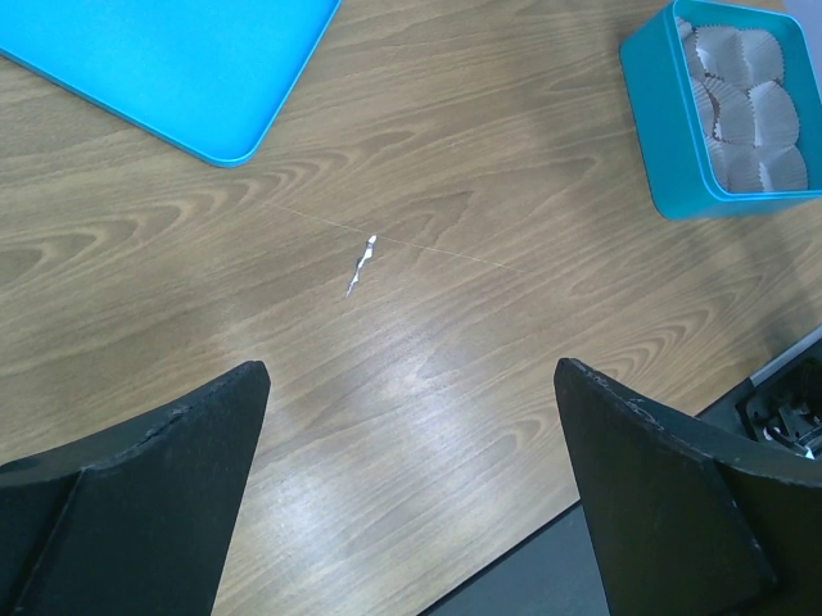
Operator: In this wrist-cam shot, is the small white scrap located at (373,240) on the left or the right side of the fingers? Return JSON.
Robot: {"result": "left"}
Operator: Compute the distance along the gripper's forward axis from the finger tips to the small white scrap located at (373,240). Report lengths in centimeters. A rough figure will do. Return JSON.
Robot: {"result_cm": 19}
Operator: fingertips—the teal box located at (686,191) distance? Report lengths in centimeters. A rough figure will do. Return JSON.
Robot: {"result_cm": 39}
